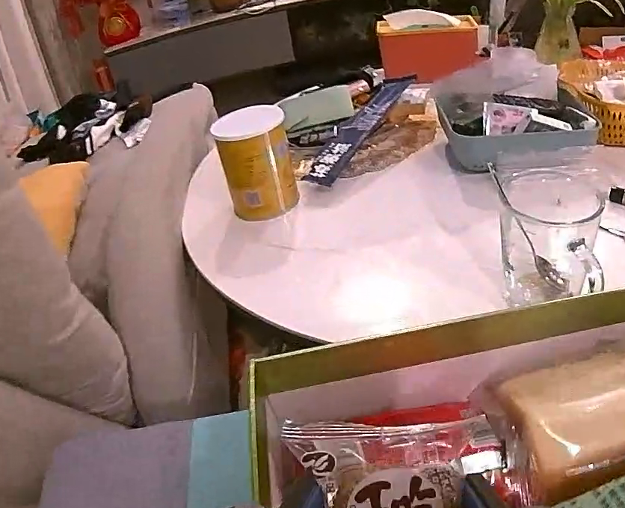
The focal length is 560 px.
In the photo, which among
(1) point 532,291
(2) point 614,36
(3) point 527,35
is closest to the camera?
(1) point 532,291

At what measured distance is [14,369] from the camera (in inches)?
13.06

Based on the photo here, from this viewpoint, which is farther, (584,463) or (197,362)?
(197,362)

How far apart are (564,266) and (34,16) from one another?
201.1cm

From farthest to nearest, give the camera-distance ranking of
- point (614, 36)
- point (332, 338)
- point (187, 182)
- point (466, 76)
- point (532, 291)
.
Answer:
point (614, 36)
point (187, 182)
point (466, 76)
point (332, 338)
point (532, 291)

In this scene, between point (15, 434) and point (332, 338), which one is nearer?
point (15, 434)

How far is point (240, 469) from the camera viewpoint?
0.906 ft

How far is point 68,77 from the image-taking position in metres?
1.93

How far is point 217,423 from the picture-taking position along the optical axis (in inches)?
11.95

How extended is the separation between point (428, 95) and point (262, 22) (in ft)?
4.33

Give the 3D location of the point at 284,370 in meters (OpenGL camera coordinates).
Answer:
(-0.013, -0.051, -0.243)

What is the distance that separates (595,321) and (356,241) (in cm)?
35.8

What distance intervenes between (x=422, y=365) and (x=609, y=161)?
0.54 m

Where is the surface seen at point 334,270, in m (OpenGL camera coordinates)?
(0.022, -0.016, -0.553)

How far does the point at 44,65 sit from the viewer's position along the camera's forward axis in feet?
5.86

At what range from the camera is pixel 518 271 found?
0.43 metres

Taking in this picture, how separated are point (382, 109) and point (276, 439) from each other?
22.37 inches

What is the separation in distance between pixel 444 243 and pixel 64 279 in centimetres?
36.0

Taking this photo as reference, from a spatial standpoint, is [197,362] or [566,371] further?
[197,362]

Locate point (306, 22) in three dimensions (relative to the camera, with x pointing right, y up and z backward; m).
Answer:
(-0.040, 0.845, -1.924)

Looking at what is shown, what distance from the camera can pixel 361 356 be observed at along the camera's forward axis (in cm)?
24.5

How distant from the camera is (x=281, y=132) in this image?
61.9cm

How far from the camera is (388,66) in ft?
3.01
